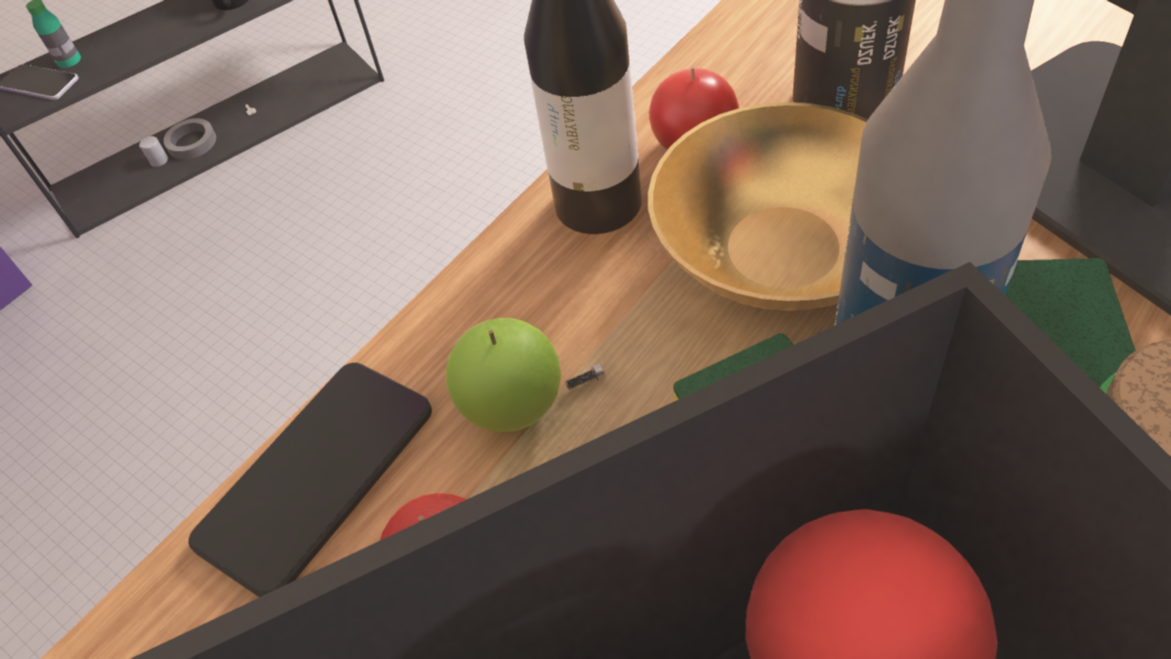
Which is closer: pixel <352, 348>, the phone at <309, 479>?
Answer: Between pixel <352, 348> and the phone at <309, 479>, the lens is nearest to the phone at <309, 479>.
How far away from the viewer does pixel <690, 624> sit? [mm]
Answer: Pixel <690, 624> has a depth from the camera of 437 millimeters.
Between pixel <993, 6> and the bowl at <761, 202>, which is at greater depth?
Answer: Out of pixel <993, 6> and the bowl at <761, 202>, the one further from the camera is the bowl at <761, 202>.
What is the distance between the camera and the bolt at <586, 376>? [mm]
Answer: The camera is separated from the bolt at <586, 376> by 588 millimeters.
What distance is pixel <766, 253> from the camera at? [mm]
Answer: Looking through the camera, pixel <766, 253> is about 635 millimeters away.
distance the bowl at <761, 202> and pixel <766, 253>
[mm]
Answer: The bowl at <761, 202> and pixel <766, 253> sit about 44 millimeters from each other.
